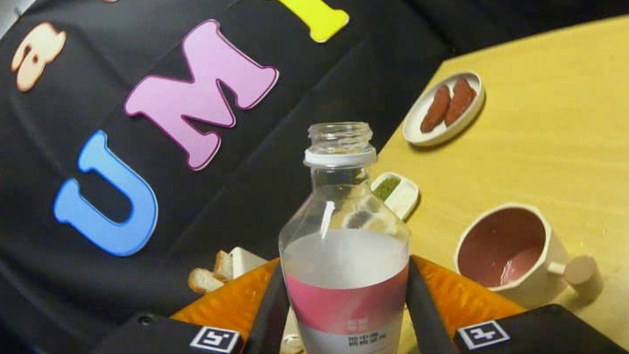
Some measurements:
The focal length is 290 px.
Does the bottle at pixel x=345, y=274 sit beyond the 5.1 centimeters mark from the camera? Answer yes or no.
yes
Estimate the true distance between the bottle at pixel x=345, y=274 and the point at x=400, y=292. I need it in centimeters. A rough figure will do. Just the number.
3
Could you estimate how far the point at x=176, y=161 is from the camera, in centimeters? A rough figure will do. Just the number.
66
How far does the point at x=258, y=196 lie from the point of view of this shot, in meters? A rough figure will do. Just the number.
0.72
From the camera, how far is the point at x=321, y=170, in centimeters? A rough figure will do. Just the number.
12
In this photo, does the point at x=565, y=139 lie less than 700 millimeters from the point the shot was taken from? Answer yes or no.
yes
